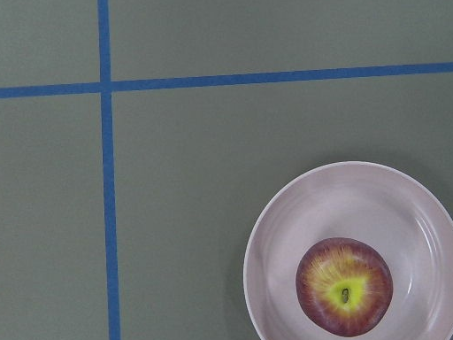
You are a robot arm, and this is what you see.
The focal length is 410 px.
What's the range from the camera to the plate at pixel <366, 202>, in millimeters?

395mm

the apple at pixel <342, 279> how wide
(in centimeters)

8cm

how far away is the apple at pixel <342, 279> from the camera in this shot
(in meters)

0.32m

